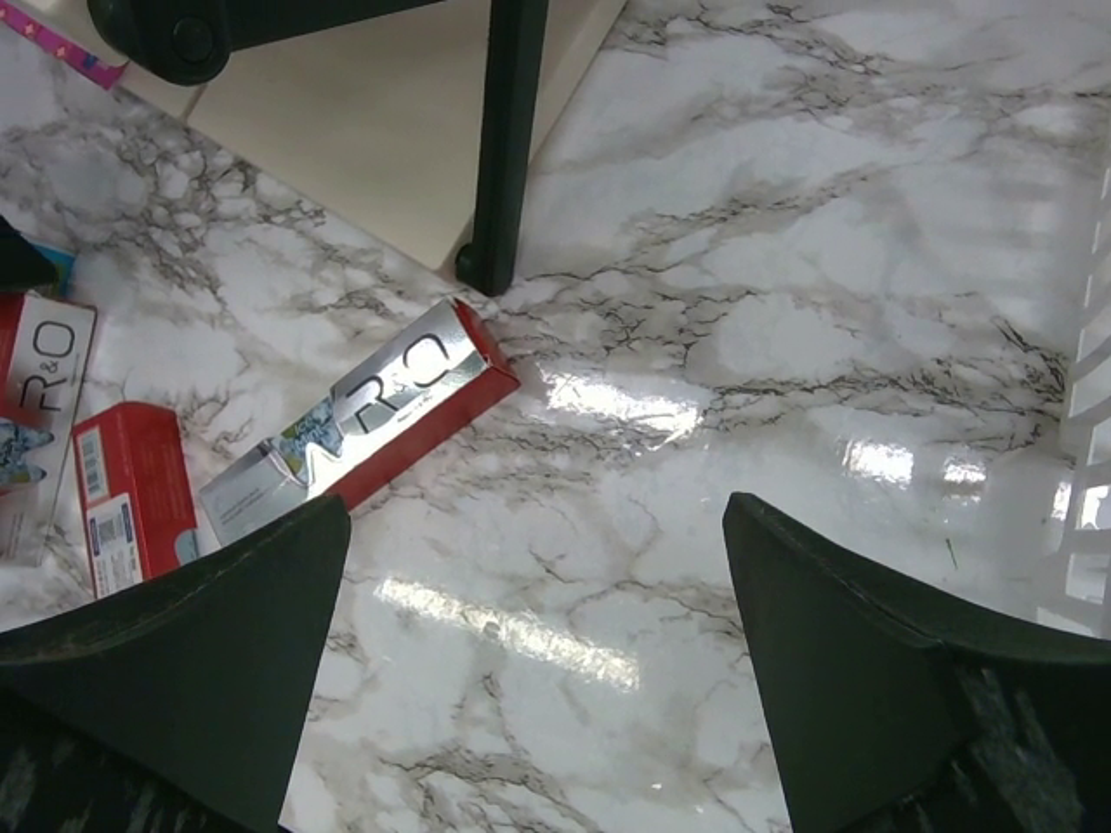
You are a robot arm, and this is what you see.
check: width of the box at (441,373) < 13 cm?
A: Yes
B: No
A
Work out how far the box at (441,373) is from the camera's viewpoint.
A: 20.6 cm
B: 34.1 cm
B
